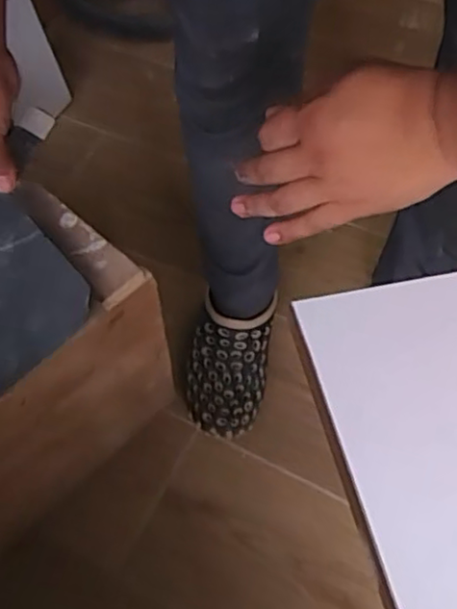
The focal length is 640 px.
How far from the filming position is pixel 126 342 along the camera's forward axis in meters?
0.657

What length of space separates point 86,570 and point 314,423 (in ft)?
1.084

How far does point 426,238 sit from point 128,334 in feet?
1.177

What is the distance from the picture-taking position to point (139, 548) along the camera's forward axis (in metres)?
0.776

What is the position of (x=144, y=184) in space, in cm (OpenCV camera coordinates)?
(-15.6, -22.3, 116.7)

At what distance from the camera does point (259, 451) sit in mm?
798

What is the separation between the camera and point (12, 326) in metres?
0.539

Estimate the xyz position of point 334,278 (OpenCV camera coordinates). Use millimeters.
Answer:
(154, -39, 943)

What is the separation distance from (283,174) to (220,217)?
37.5 cm

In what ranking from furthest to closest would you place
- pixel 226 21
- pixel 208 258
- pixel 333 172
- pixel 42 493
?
pixel 208 258
pixel 42 493
pixel 226 21
pixel 333 172

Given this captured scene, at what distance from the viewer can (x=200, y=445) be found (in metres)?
0.800

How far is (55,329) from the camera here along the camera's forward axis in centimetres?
55.3

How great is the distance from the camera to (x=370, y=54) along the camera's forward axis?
115.5cm

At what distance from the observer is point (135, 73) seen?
1.183 meters

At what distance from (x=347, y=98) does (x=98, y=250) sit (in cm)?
28.9

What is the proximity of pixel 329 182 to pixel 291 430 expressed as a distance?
1.585 ft

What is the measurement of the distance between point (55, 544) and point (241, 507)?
0.222 meters

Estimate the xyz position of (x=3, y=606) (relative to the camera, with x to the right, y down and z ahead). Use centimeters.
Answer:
(-24.4, 32.6, 68.3)

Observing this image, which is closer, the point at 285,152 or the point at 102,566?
the point at 285,152

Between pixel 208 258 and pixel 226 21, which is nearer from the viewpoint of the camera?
pixel 226 21

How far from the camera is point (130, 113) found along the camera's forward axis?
1.167 meters

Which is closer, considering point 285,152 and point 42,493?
point 285,152

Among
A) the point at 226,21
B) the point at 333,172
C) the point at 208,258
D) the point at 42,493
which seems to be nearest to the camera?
the point at 333,172
